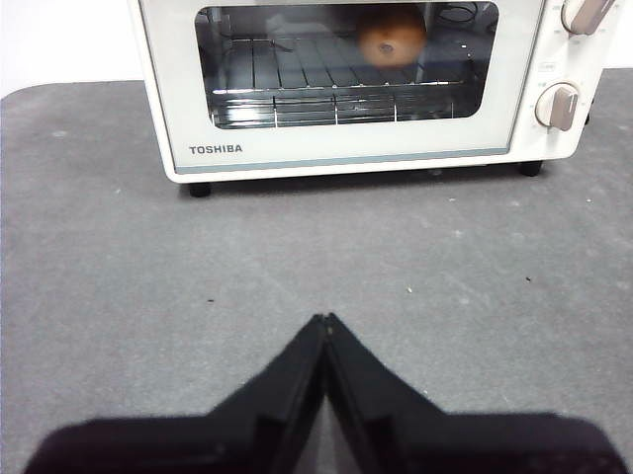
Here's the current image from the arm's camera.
Q: What depth would a depth sensor at the camera report for the oven at (x=356, y=159)?
A: 38.9 cm
Q: How much depth separates the spot at (x=498, y=237) from the spot at (x=51, y=86)?
A: 33.2 cm
Q: Looking at this photo, is the grey table at (x=149, y=286) farther from the camera than the spot at (x=81, y=51)?
A: no
Q: Where along the depth axis is the spot at (x=510, y=343), counting from the camera?
A: 26.8 cm
